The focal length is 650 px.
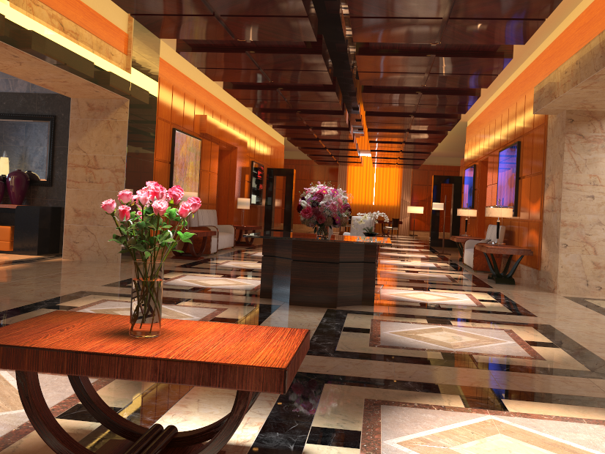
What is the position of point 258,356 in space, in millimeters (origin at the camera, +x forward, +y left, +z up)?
(2267, 152, -448)

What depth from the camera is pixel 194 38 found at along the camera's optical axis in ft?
28.4

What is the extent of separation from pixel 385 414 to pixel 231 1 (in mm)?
5105

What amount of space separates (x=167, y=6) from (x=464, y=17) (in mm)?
3345

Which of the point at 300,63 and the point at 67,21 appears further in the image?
the point at 300,63

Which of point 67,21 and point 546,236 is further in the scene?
point 546,236

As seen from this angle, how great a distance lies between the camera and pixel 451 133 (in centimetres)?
2423

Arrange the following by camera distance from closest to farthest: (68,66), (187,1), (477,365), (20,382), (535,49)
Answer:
(20,382)
(477,365)
(187,1)
(68,66)
(535,49)

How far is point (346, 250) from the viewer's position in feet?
23.7

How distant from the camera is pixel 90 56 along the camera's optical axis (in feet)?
30.3

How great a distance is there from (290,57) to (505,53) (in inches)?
120

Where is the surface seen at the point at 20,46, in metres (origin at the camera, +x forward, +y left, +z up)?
(7.45, 3.28, 2.10)

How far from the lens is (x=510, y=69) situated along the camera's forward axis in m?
13.4

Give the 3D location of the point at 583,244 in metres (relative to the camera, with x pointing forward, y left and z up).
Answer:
(9.65, -4.14, -0.26)

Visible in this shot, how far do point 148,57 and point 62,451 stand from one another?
1006 cm

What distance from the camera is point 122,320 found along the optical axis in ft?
9.18

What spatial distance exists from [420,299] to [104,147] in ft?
19.4

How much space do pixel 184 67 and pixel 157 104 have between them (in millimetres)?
2007

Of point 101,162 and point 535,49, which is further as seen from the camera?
point 535,49

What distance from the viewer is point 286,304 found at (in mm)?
7127

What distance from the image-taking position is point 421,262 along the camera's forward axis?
14698mm

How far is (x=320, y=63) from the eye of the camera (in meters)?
9.76

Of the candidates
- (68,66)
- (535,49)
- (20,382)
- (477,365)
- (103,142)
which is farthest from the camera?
(535,49)
